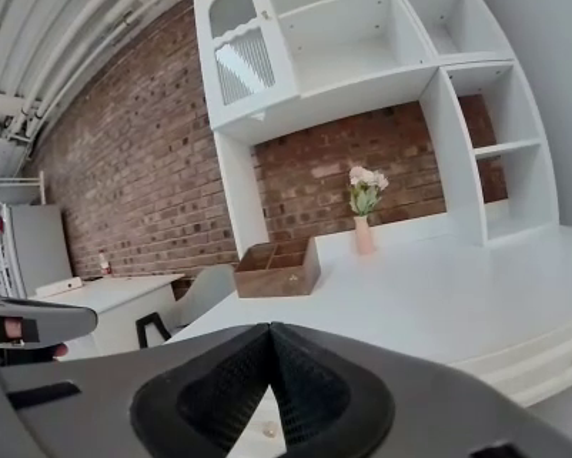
From where the picture was taken, the spot at pixel x=186, y=370 is about 61 millimetres away.
The spot at pixel x=331, y=180 appears at a camera distance of 863 millimetres.
The range from the camera to the spot at pixel x=297, y=40 is 646 millimetres.
In this image, the depth of the spot at pixel x=130, y=333 is roughly 742 millimetres.
The depth at the spot at pixel x=258, y=103 is 572 millimetres.
From the camera's viewpoint, the closer of the spot at pixel x=257, y=191 and the spot at pixel x=133, y=59 is the spot at pixel x=257, y=191.
The real-world distance between the spot at pixel x=257, y=191 and the spot at pixel x=186, y=370 is approximately 860 millimetres.
Between the spot at pixel x=258, y=103 and the spot at pixel x=331, y=180, the distance is 430 millimetres.
